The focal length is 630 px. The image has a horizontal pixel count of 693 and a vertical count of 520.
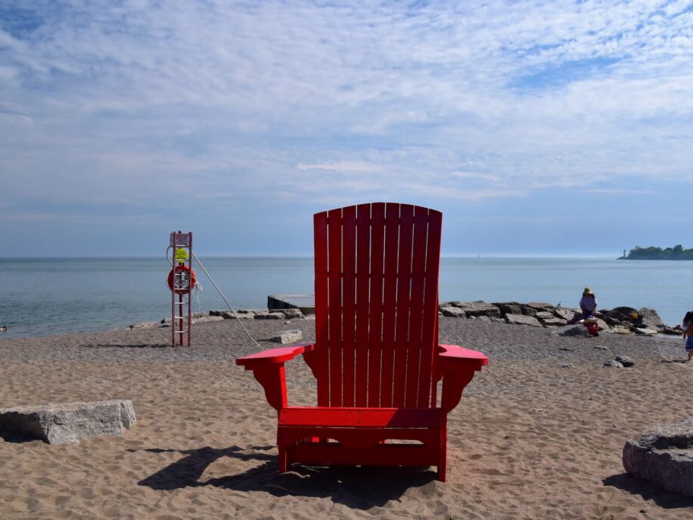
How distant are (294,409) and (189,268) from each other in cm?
725

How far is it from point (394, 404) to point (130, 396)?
2.89 meters

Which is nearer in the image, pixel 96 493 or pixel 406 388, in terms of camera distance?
pixel 96 493

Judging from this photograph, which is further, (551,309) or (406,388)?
(551,309)

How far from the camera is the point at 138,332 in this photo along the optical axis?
41.8 feet

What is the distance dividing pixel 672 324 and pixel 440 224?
20349 millimetres

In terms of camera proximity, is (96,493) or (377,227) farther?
(377,227)

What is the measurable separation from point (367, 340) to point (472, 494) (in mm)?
1130

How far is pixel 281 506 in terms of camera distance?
2950mm

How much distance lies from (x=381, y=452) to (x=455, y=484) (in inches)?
17.4

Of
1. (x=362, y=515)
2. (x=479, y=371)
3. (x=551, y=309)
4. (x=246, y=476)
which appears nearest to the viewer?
(x=362, y=515)

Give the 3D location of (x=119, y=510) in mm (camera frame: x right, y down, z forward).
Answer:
(-1011, 1114, 2811)

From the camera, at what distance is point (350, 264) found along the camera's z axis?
3921 millimetres

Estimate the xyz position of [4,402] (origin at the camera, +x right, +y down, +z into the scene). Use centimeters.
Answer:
(-290, 120, 537)

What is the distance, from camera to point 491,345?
1009cm

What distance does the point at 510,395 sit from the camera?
5.94m

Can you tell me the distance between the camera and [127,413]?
14.3ft

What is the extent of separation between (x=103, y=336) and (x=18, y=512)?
987 centimetres

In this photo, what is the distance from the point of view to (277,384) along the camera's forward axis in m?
3.32

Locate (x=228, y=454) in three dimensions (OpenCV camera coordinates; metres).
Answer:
(-0.73, 1.20, 3.89)

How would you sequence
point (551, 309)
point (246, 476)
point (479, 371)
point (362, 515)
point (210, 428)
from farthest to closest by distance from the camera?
point (551, 309) → point (479, 371) → point (210, 428) → point (246, 476) → point (362, 515)

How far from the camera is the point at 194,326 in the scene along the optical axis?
13.1m

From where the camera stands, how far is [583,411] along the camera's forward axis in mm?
5164
